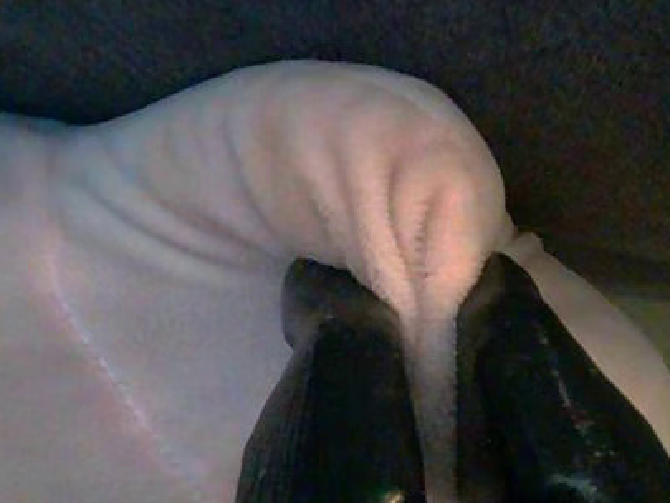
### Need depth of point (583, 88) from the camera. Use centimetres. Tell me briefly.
Point (583, 88) has a depth from the camera of 9.5 cm.

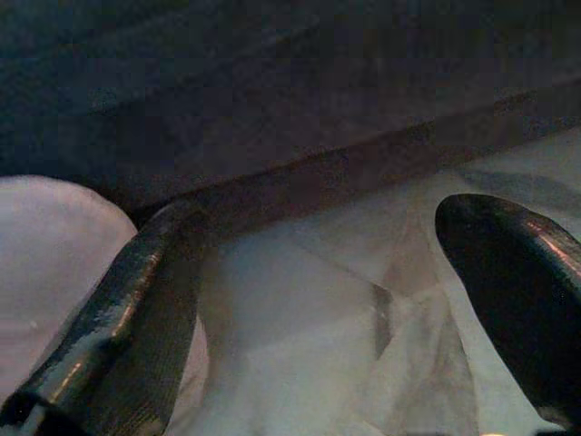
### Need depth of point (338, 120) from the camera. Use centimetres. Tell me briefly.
Point (338, 120) has a depth from the camera of 30.0 cm.

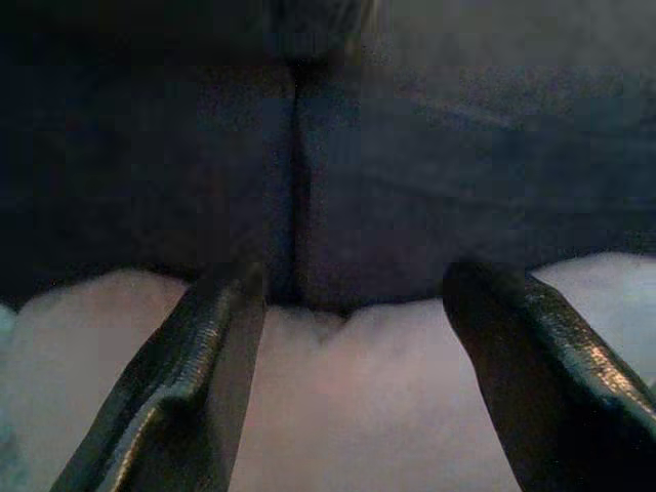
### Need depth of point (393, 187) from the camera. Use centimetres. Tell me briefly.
Point (393, 187) has a depth from the camera of 21.9 cm.

